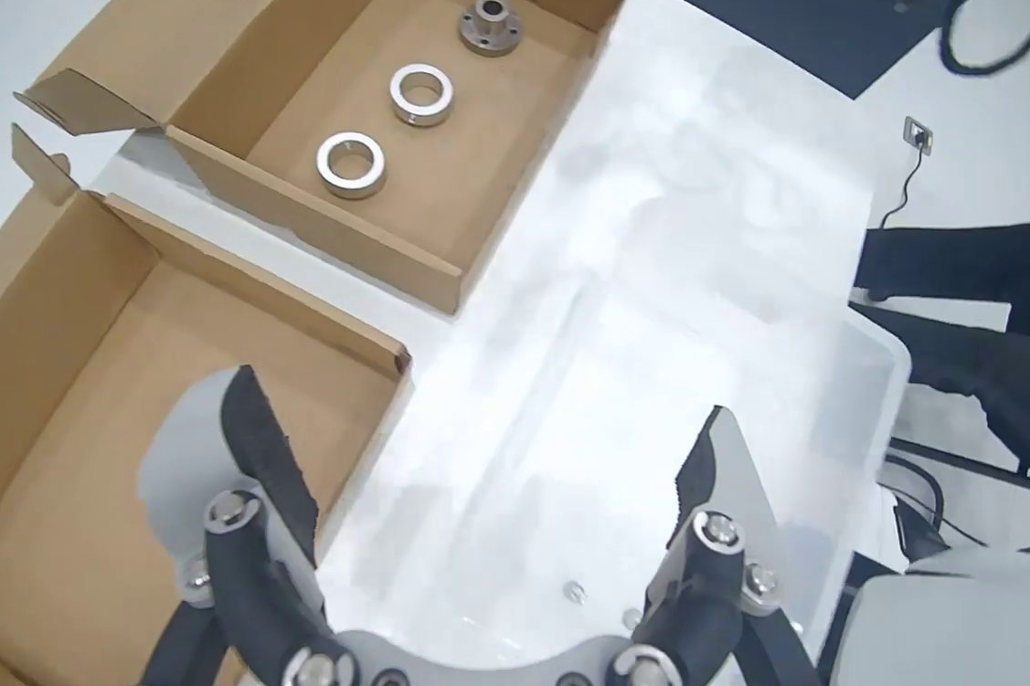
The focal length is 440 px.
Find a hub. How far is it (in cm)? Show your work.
Pixel: (489, 26)
Edge pixels: (470, 6), (513, 50)
Size in pixels = √((513 - 470)² + (50 - 6)²) = 62 px
Real size ≈ 5.0 cm
Distance from the camera = focal length · real size / size in pixels = 440 · 5.0 / 62 = 35.5 cm
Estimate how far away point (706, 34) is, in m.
0.412
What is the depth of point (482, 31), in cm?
36.5
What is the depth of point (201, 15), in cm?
39.8
